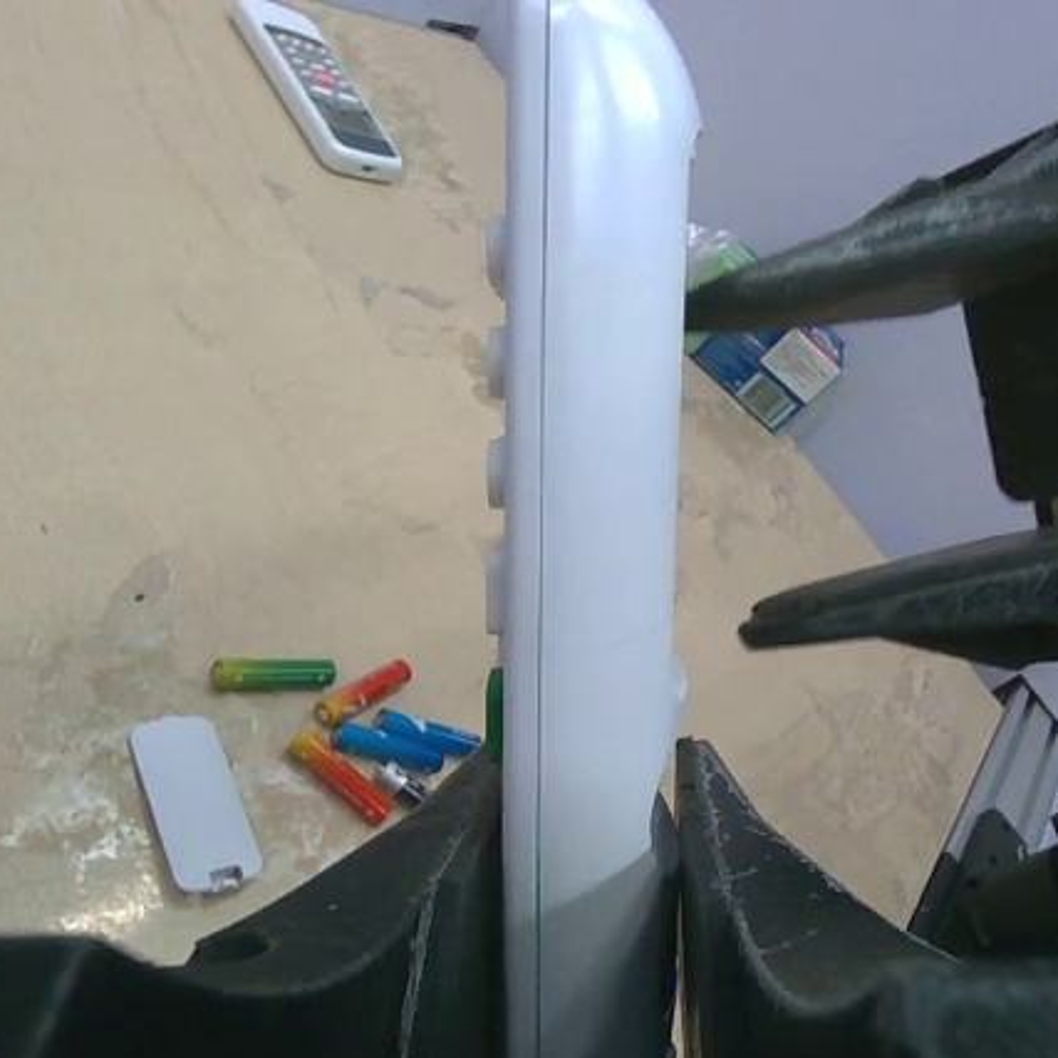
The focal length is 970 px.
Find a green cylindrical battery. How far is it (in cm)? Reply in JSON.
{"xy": [234, 670], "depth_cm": 33.6}
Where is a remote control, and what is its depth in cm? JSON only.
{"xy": [338, 125], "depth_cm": 55.8}
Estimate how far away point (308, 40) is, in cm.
59.0
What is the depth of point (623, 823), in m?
0.100
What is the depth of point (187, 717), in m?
0.322
